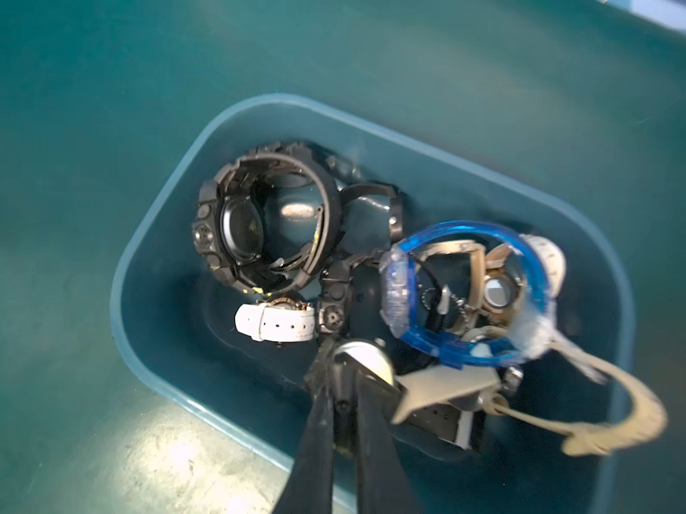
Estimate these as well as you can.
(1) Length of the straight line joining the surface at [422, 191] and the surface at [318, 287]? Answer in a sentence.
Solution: As the crow flies, the surface at [422, 191] to the surface at [318, 287] is 9.4 cm.
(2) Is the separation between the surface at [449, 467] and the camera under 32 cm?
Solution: Yes
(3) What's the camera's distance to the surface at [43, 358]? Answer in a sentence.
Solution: From where the picture was taken, the surface at [43, 358] is about 19.5 cm away.
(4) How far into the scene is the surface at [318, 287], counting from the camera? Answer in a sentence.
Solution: The image puts the surface at [318, 287] at a depth of 20.1 cm.
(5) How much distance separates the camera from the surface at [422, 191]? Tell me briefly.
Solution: The depth of the surface at [422, 191] is 19.7 cm.
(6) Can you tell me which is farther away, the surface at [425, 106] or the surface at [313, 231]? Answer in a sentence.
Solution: Of the surface at [425, 106] and the surface at [313, 231], the more distant from the viewpoint is the surface at [425, 106].
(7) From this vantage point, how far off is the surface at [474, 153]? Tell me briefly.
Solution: The surface at [474, 153] is at a depth of 24.1 cm.
